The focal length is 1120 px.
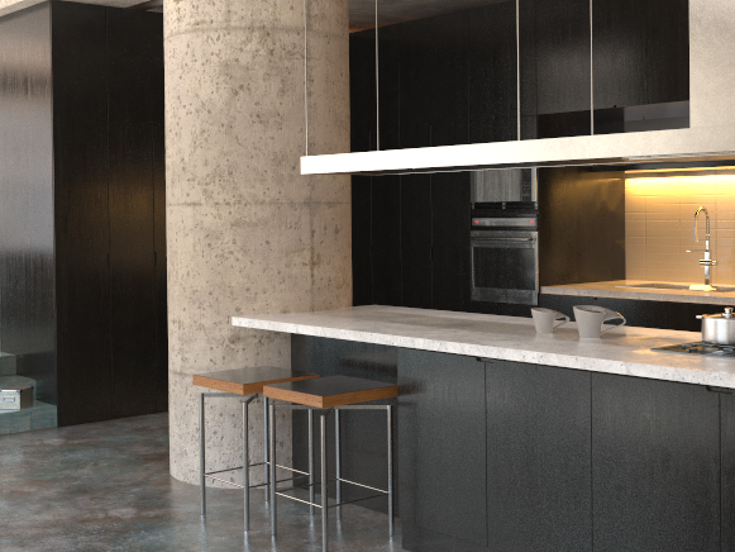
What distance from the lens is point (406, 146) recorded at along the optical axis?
8.97 metres

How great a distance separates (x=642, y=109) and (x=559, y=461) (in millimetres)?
3892

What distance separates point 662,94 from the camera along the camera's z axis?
7084 millimetres

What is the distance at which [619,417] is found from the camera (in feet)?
13.4

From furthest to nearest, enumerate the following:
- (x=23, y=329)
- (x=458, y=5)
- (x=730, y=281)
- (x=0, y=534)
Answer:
(x=458, y=5)
(x=23, y=329)
(x=730, y=281)
(x=0, y=534)

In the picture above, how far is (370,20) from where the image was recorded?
31.8ft

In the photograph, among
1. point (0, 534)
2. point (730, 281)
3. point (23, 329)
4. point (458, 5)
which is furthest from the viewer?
point (458, 5)

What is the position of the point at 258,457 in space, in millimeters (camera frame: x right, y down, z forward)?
(-590, 986, 6175)

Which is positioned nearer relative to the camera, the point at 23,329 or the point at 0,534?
the point at 0,534

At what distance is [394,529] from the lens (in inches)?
207

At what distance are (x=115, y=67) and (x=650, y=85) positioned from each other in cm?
383

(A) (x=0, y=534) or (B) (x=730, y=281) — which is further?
(B) (x=730, y=281)

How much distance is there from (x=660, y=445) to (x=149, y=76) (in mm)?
5585

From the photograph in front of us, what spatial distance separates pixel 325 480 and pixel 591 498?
1287 mm

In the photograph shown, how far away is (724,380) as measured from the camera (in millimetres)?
3730

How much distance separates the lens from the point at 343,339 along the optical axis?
229 inches

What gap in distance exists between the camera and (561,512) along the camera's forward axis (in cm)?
431

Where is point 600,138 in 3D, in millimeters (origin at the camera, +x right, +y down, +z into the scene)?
(909, -536, 4339)

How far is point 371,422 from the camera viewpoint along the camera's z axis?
5.68 m

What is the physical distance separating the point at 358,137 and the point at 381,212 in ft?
2.27

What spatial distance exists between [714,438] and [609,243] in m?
4.81

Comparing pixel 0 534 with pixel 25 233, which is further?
pixel 25 233

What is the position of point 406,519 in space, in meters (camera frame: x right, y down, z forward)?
(0.17, 1.07, 5.00)
